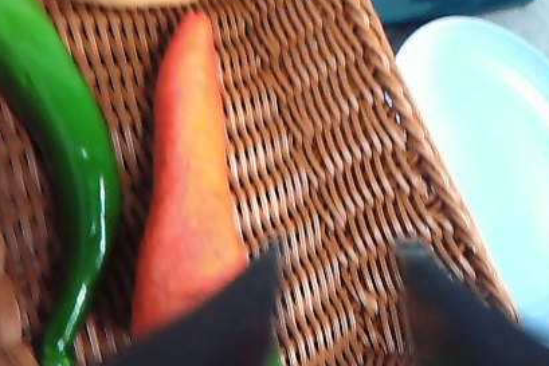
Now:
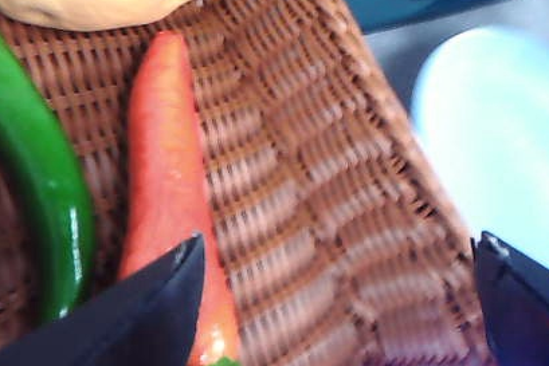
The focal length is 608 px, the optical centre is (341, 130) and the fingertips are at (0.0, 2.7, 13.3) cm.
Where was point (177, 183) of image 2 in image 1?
[204, 161]
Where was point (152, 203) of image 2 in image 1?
[178, 179]
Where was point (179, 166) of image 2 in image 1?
[205, 146]
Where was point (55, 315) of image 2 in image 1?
[77, 285]
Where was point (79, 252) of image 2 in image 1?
[105, 224]
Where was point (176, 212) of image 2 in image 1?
[202, 190]
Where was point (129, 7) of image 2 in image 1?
out of view
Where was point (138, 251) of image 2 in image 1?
[164, 227]
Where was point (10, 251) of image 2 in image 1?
[34, 217]
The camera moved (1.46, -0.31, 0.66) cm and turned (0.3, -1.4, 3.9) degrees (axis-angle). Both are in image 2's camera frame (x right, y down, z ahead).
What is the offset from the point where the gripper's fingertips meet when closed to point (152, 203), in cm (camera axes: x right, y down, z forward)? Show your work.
Match in image 1: (178, 179)
Lens distortion: small
Corrected for the turn = (178, 179) rotated by (-0.3, 1.4, -3.9) degrees = (198, 192)
Parallax in x = 198 - 152 = 46 px
Pixels from centre = 198 - 341 = -143 px
Depth = (focal length × move right - pixels from centre × move ahead) / parallax = (608 × 1.46 - (-143) × 0.66) / 46 = (887.68 - (-94.38)) / 46 = 982.06 / 46 = 21.3 cm
Right of the camera = (x - centre x) × depth / focal length = (152 - 341) × 21.3 / 608 = -6.6 cm
Down from the camera = (y - centre y) × depth / focal length = (203 - 130) × 21.3 / 608 = 2.6 cm
Offset = (right, down, depth) - fingertips = (-6.6, 2.6, 21.3) - (0.0, 2.7, 13.3) = (-6.6, -0.1, 8.0) cm
Would the fingertips close on that exact spot? no
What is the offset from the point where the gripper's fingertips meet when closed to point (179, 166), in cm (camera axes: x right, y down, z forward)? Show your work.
Match in image 1: (205, 146)
Lens distortion: small
Corrected for the turn = (205, 146) rotated by (-0.3, 1.4, -3.9) degrees = (222, 158)
Parallax in x = 222 - 179 = 43 px
Pixels from centre = 222 - 341 = -119 px
Depth = (focal length × move right - pixels from centre × move ahead) / parallax = (608 × 1.46 - (-119) × 0.66) / 43 = (887.68 - (-78.54)) / 43 = 966.22 / 43 = 22.5 cm
Right of the camera = (x - centre x) × depth / focal length = (179 - 341) × 22.5 / 608 = -6.0 cm
Down from the camera = (y - centre y) × depth / focal length = (166 - 130) × 22.5 / 608 = 1.3 cm
Offset = (right, down, depth) - fingertips = (-6.0, 1.3, 22.5) - (0.0, 2.7, 13.3) = (-6.0, -1.4, 9.2) cm
Would the fingertips close on that exact spot? no
